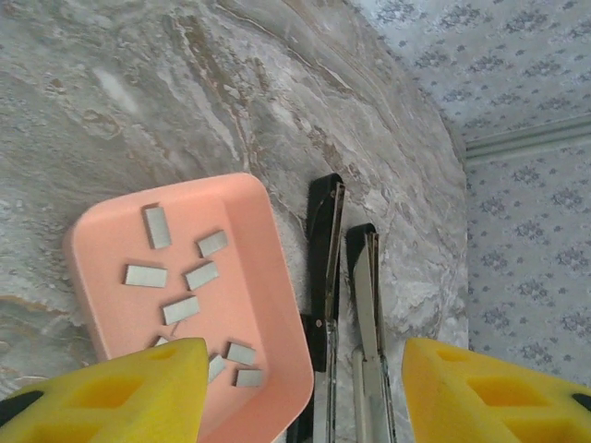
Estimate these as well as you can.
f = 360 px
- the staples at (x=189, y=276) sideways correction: 7.9cm to the left
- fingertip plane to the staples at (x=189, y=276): 14.0cm
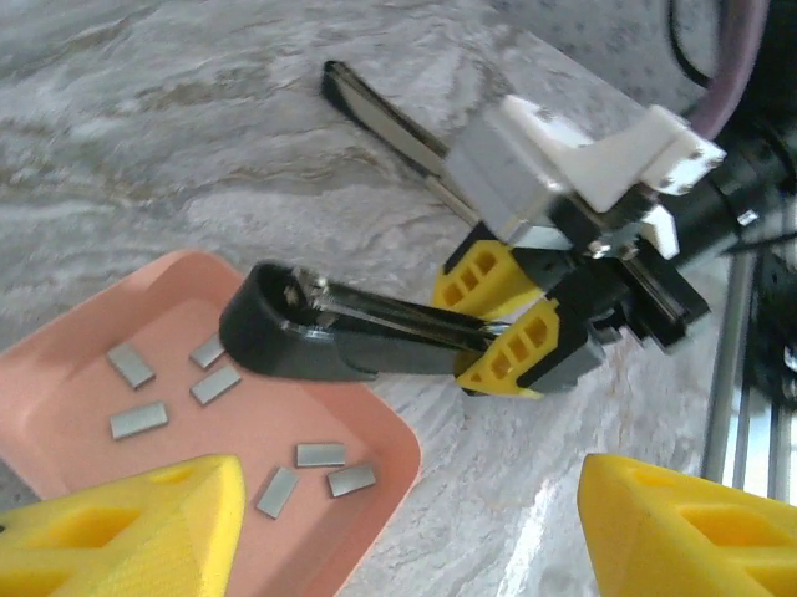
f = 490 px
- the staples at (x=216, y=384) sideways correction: 10.9cm to the left
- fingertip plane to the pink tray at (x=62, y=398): 13.3cm
